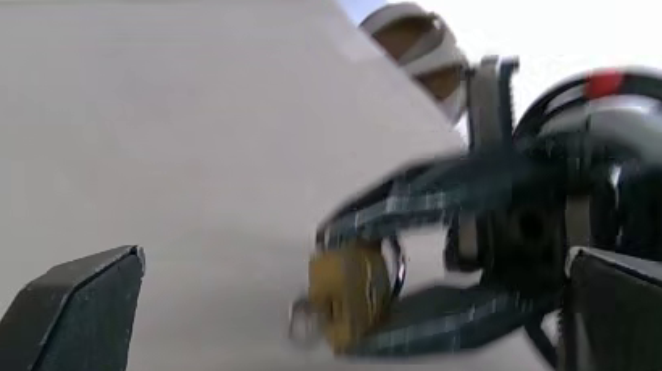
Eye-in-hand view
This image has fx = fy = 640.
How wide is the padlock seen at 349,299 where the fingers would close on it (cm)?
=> 2.4
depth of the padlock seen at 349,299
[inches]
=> 5.8
